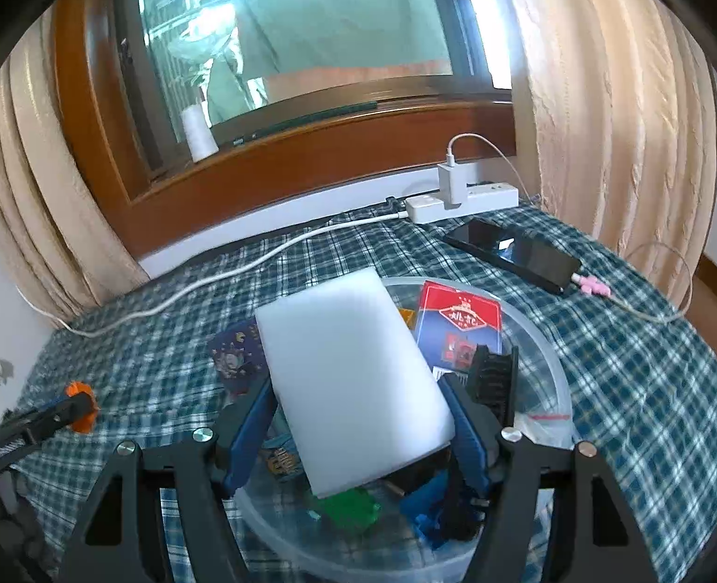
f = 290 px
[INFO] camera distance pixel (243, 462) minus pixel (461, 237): -26.0 cm
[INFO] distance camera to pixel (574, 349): 18.1 cm
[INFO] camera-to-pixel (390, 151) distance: 44.9 cm
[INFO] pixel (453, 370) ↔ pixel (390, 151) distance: 41.3 cm
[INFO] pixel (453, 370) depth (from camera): 15.0 cm
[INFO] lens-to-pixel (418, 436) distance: 8.9 cm
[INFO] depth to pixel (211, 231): 47.9 cm
